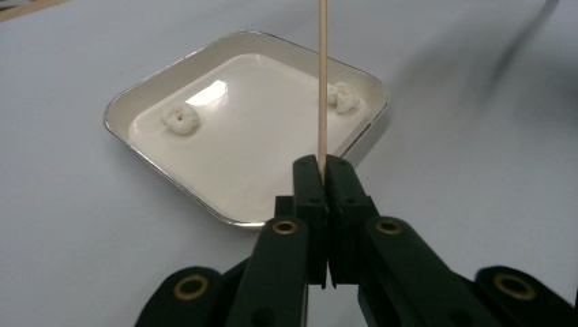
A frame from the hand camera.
(1) For this image, determine the depth of the surface at (195, 188). A rough figure will do.
Solution: 17 centimetres
(2) What's the as-the-crow-flies distance from the surface at (70, 27) to the surface at (195, 188)? A rough figure will do.
Solution: 26 centimetres
(3) Could you estimate how far the surface at (381, 199) is from the camera? A rough figure will do.
Solution: 17 centimetres
(4) Give the range difference of the surface at (70, 27) relative to the surface at (243, 184). A rough figure will do.
Solution: 12 centimetres
(5) Tell me: the surface at (97, 233) or the surface at (417, 294), which is nearer the camera?
Solution: the surface at (417, 294)
(6) Calculate the distance from the surface at (417, 294) to the surface at (97, 233). A rough figure will do.
Solution: 16 centimetres
(7) Quick one: depth of the surface at (274, 83)? A rough figure will do.
Solution: 24 centimetres
